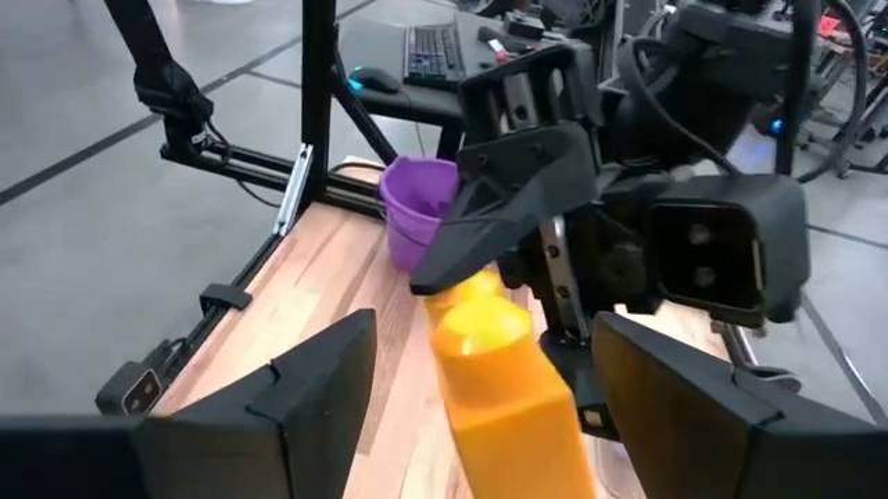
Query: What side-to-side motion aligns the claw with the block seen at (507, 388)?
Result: 0.4 cm to the right
